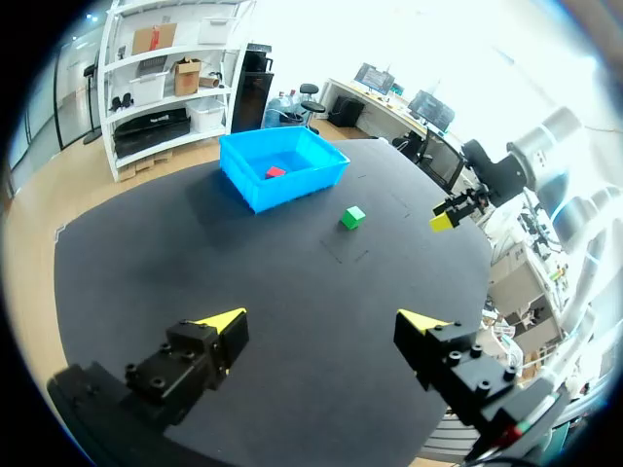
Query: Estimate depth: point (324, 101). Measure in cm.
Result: Roughly 243 centimeters.
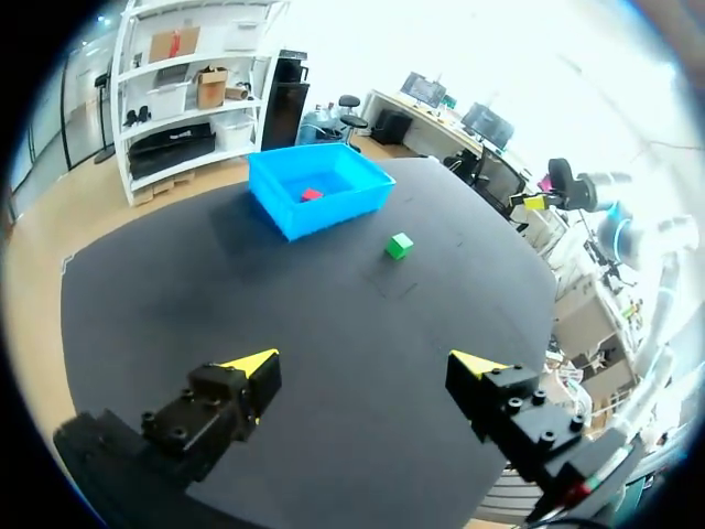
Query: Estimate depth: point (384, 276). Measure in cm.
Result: Roughly 36 centimeters.
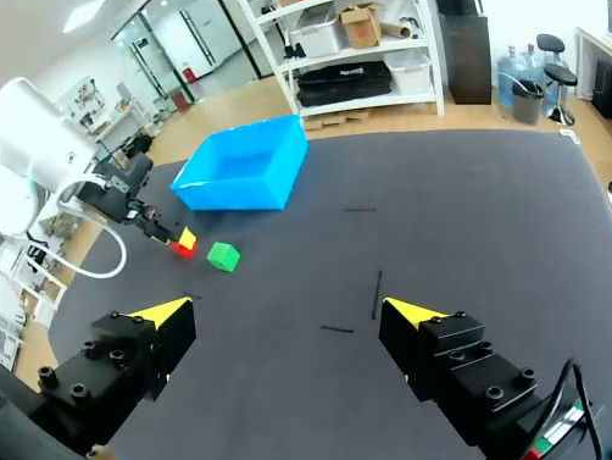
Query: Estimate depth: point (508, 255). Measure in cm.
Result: Roughly 23 centimeters.
